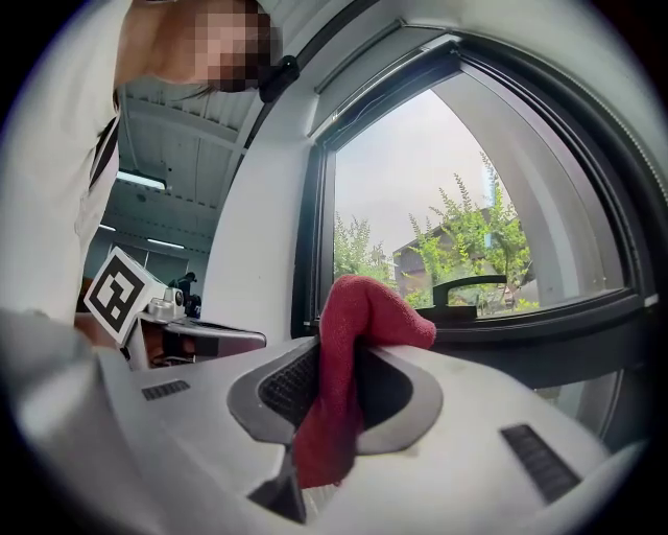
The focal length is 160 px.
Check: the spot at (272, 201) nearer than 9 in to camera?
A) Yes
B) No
B) No
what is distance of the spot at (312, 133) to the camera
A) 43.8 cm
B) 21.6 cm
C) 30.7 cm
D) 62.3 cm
D) 62.3 cm
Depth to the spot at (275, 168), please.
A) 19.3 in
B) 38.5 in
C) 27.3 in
A) 19.3 in
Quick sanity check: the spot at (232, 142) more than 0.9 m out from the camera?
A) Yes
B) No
A) Yes
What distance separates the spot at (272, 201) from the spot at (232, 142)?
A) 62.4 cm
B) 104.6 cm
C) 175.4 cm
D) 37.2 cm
C) 175.4 cm
